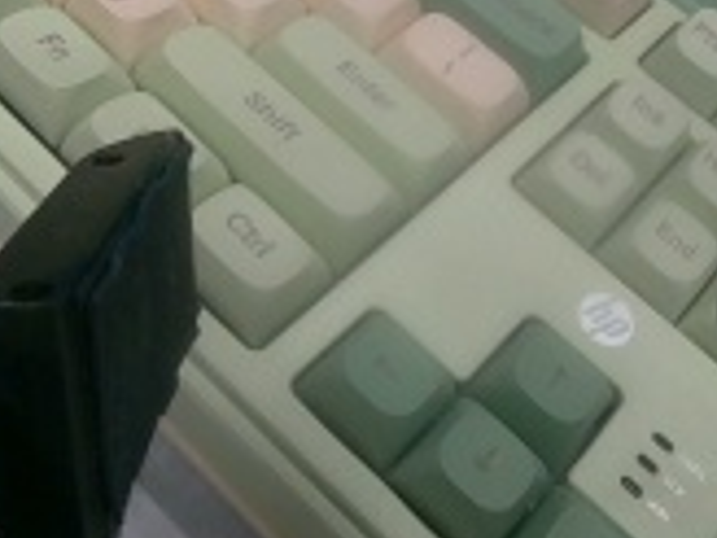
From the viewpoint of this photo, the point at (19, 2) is 16.1 cm away.
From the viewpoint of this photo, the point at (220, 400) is 14.2 cm away.
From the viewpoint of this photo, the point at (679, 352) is 16.3 cm away.
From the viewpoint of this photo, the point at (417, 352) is 14.6 cm away.
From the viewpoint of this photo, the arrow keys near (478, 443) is 13.9 cm away.
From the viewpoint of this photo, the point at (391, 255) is 15.9 cm away.
